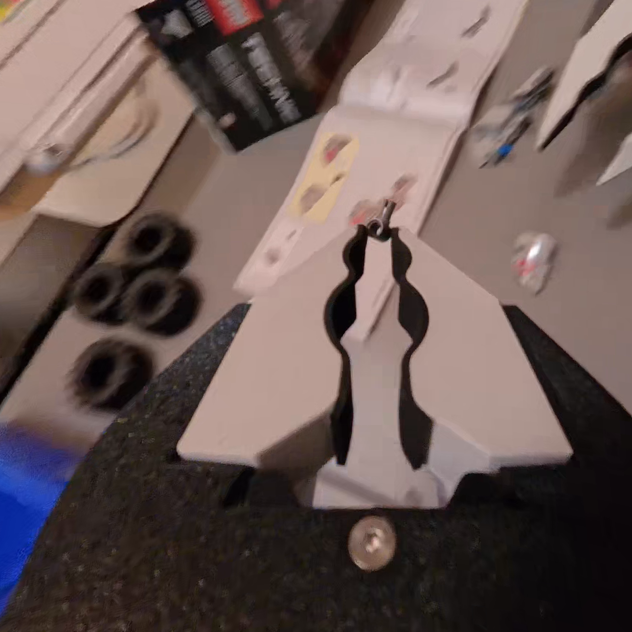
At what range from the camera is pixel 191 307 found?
1.134ft

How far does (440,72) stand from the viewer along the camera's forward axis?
1.059 feet

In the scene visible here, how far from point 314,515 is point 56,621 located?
0.100ft

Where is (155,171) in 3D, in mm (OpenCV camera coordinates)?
(-159, -152, 420)

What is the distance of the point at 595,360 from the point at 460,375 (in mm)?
214

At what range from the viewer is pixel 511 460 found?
63 mm

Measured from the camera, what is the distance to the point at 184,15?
0.916ft

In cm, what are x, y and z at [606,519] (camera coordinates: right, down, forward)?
(4.2, 2.9, 5.4)

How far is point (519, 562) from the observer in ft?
0.160

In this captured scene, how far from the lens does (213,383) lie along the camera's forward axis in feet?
0.269

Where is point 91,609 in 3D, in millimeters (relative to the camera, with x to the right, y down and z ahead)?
(-24, 32, 53)

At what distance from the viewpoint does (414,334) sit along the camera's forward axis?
0.338 feet

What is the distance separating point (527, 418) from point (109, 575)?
0.065m

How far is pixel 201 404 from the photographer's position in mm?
78

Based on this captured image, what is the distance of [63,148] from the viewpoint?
0.306 meters
